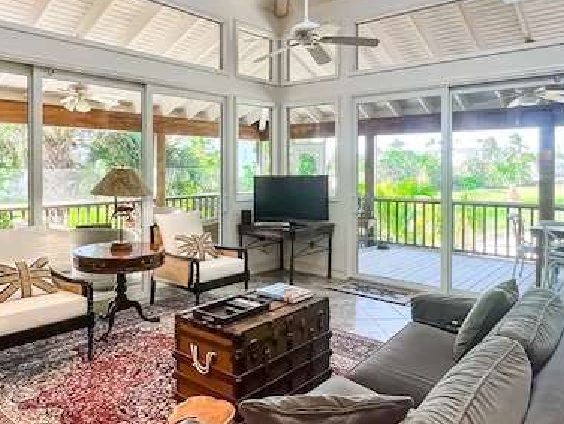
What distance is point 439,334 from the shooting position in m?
2.65

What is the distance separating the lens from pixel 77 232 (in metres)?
3.93

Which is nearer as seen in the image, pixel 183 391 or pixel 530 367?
pixel 530 367

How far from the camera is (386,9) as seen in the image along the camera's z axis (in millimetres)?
4890

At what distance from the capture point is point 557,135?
4.21 metres

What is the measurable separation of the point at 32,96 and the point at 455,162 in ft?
14.0

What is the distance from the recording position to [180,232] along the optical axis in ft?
14.5

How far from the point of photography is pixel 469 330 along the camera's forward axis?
2.07 metres

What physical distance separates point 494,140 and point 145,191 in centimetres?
353

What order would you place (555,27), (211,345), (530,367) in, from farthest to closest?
(555,27)
(211,345)
(530,367)

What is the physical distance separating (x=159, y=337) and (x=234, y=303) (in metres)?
1.14

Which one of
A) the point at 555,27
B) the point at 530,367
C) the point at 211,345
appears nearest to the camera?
the point at 530,367

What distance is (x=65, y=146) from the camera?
3.88m

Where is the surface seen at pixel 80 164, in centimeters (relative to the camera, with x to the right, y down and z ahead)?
(-195, -47, 402)

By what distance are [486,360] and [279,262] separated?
189 inches

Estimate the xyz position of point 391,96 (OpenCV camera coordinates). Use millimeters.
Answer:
(1274, -1373, 5032)

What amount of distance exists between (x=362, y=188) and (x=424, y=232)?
89 centimetres

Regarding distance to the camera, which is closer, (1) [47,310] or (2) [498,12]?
(1) [47,310]

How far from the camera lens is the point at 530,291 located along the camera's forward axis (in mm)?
2277

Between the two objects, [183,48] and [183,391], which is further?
[183,48]

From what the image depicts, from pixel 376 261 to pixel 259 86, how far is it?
2734 millimetres

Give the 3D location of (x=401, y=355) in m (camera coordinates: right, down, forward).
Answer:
(0.61, 0.73, 2.35)

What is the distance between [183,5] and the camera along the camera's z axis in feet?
14.9
